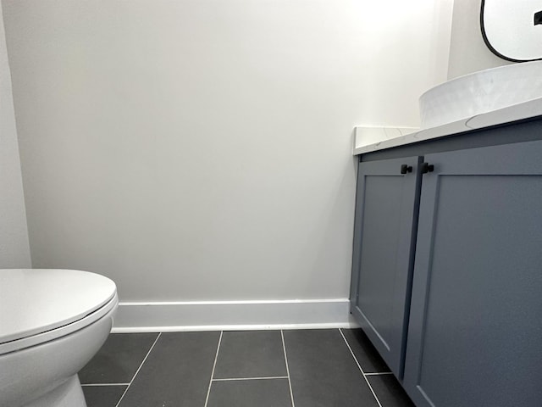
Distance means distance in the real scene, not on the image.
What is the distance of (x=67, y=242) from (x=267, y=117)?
1105mm

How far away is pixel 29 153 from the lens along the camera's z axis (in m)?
1.11

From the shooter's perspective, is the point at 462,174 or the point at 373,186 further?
the point at 373,186

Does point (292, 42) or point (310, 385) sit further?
point (292, 42)

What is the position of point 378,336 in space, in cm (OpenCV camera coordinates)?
(41, 50, 94)

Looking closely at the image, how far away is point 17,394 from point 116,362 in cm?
56

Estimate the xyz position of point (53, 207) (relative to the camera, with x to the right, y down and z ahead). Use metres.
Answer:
(-1.00, 0.02, 1.14)

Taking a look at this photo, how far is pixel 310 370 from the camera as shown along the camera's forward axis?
38.5 inches

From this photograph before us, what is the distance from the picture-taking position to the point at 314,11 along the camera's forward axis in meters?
1.10

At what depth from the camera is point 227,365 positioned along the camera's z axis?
1.00 metres

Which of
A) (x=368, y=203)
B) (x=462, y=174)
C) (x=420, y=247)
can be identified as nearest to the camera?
(x=462, y=174)

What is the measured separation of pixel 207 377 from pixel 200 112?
3.59ft

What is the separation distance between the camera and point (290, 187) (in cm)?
120

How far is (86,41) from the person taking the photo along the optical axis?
106 cm

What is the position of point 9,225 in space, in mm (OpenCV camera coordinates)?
(-1128, 93, 1068)

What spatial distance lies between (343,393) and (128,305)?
1.02m

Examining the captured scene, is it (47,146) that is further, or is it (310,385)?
(47,146)

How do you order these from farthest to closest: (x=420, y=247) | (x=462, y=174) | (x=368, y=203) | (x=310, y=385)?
(x=368, y=203)
(x=310, y=385)
(x=420, y=247)
(x=462, y=174)

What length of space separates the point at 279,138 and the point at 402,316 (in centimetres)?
85

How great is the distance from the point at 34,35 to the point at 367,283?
1.76m

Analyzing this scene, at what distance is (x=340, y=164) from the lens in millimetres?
1203

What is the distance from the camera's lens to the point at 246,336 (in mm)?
1179

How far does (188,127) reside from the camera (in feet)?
3.71
